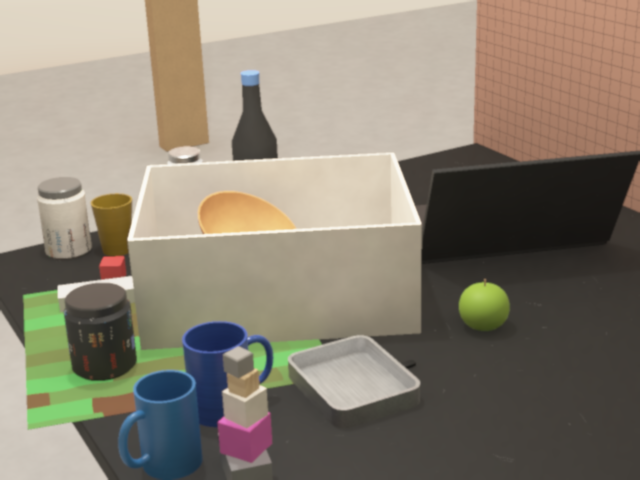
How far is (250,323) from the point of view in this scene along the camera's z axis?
1480 mm

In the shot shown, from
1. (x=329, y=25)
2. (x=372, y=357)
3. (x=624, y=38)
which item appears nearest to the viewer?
(x=372, y=357)

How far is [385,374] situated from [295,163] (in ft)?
1.466

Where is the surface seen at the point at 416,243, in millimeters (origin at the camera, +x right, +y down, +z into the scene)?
(133, 5, 1446)

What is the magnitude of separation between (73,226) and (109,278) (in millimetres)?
136

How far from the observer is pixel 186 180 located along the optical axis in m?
1.700

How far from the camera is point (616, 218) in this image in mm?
1714

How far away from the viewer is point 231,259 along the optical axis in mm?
1438

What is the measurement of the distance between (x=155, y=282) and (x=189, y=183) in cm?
29.8

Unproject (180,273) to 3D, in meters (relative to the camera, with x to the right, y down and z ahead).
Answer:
(-0.192, 0.046, 1.442)

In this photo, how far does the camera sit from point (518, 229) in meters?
1.692

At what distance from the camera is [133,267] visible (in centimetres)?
143.4

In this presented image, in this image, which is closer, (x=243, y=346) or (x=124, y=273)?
(x=243, y=346)

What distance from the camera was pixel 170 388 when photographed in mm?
1237

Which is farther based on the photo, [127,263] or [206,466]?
[127,263]

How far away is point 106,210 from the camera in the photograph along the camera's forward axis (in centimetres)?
174.0

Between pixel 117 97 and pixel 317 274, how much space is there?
399.1 centimetres
